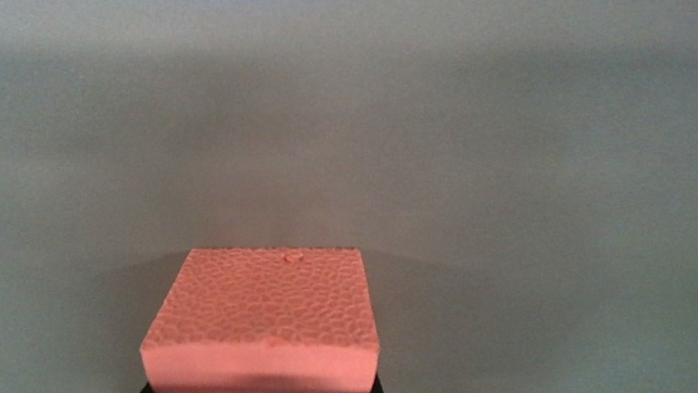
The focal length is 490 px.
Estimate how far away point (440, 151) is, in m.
0.15
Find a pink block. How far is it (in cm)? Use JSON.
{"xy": [259, 352], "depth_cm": 12.2}
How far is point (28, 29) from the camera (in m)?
0.14
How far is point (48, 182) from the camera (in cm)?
15.9
